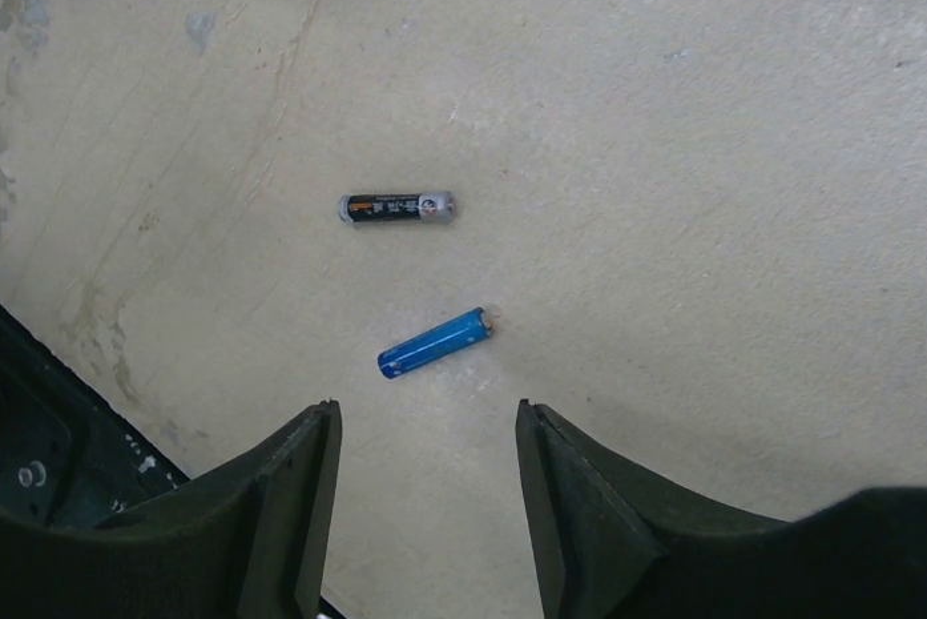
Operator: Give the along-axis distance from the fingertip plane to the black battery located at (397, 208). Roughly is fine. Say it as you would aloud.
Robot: Eight centimetres
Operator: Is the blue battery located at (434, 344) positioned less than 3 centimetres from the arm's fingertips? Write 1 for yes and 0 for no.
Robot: 0
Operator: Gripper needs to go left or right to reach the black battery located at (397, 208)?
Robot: Left
